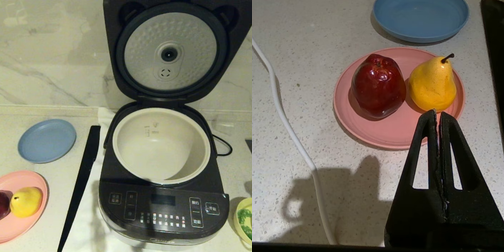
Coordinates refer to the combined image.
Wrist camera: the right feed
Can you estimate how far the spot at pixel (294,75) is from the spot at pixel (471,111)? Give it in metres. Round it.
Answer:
0.31 metres
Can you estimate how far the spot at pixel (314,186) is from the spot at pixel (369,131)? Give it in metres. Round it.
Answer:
0.10 metres
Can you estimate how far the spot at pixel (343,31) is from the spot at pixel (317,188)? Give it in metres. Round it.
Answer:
0.32 metres
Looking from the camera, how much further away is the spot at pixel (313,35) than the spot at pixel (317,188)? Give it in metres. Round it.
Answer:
0.18 metres
